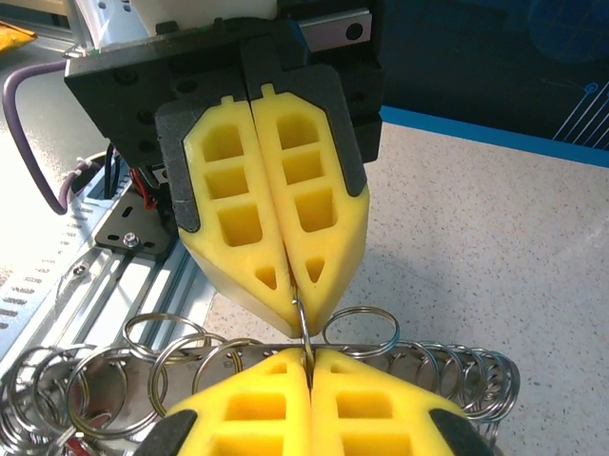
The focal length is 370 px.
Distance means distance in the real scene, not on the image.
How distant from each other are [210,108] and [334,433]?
8.5cm

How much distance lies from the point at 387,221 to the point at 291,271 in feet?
1.174

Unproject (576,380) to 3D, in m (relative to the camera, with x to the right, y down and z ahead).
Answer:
(0.244, 0.135, 0.333)

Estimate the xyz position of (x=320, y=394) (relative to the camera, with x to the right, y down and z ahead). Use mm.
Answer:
(3, 30, 68)

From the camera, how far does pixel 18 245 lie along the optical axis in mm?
343

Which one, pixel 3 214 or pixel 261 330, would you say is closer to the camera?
pixel 261 330

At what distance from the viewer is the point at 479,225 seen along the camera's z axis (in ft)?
1.498

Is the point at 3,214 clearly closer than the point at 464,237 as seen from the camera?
Yes

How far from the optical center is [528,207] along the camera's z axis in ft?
1.630

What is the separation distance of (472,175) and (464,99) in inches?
6.90

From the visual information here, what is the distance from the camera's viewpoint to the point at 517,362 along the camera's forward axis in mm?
336

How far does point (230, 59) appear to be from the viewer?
0.364ft

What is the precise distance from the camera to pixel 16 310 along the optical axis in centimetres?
30.1

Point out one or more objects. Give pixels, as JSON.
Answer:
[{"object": "ring", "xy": [302, 324]}]

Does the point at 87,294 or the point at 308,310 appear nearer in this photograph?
the point at 308,310

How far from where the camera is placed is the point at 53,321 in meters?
0.298

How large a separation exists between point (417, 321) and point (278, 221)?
292 millimetres

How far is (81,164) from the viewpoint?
1.367ft
